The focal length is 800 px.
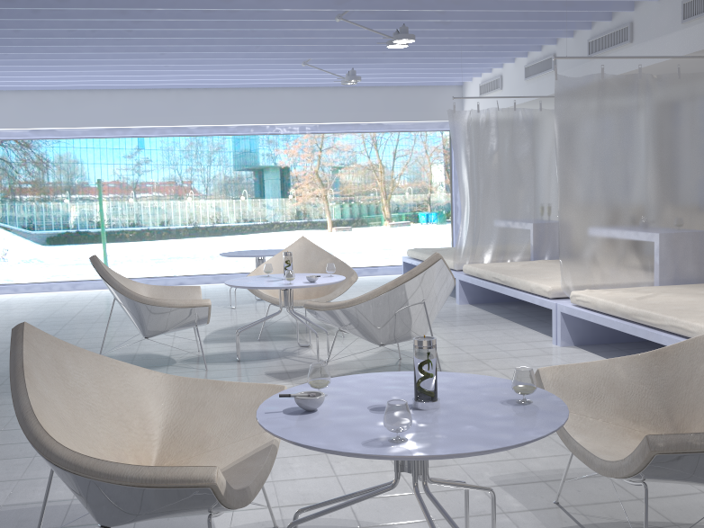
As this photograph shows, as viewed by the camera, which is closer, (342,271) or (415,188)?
(342,271)

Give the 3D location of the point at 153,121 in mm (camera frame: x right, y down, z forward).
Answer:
(-2442, -1749, 9800)

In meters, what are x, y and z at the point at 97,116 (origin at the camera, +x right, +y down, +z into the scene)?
(-3.09, -1.79, 9.67)

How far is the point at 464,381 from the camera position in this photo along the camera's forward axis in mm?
2394

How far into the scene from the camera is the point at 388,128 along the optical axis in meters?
10.5

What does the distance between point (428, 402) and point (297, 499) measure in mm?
1026

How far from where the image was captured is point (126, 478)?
6.15 ft

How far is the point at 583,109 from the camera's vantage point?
18.0 feet

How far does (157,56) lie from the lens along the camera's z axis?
7705 millimetres

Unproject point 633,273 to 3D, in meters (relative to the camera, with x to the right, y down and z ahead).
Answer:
(1.98, 0.07, 5.67)

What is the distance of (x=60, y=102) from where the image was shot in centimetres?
959

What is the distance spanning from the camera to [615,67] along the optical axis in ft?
21.8

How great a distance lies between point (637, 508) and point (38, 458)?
245 cm

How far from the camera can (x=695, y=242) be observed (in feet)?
18.8

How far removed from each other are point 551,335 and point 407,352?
1.21 metres

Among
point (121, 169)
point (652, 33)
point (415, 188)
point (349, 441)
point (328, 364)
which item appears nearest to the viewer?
point (349, 441)

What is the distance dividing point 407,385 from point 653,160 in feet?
12.9

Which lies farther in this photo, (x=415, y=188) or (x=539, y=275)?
(x=415, y=188)

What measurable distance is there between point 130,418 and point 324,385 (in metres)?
0.71

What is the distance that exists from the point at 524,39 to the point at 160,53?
11.4 ft

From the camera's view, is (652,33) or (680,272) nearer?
(680,272)

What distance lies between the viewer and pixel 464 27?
6807 millimetres

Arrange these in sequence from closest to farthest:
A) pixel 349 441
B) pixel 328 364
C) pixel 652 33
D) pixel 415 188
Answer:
pixel 349 441 < pixel 328 364 < pixel 652 33 < pixel 415 188
